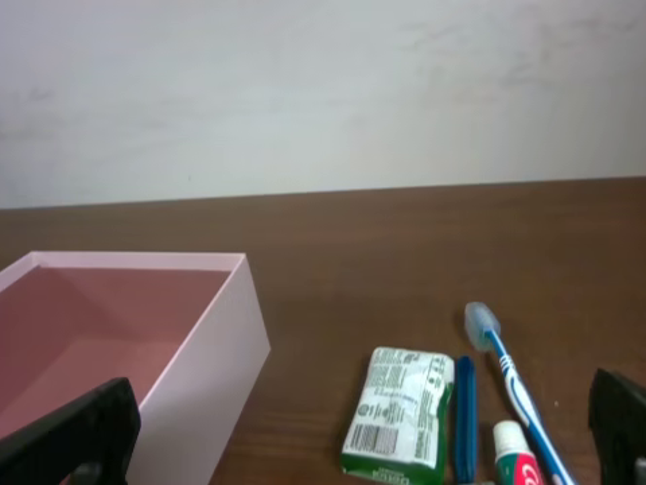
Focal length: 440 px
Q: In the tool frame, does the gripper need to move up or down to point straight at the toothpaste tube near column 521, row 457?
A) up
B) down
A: B
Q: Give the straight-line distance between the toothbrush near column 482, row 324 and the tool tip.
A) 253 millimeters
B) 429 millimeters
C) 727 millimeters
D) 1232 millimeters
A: A
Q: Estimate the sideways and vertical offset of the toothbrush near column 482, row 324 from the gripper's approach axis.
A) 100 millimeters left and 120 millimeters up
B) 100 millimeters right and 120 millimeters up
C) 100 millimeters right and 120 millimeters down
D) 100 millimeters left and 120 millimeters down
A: C
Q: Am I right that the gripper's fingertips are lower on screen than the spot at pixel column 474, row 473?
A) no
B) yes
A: A
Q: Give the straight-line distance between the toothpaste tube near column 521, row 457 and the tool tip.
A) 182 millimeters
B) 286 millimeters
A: A
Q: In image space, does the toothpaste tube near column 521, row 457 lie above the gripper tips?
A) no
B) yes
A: A
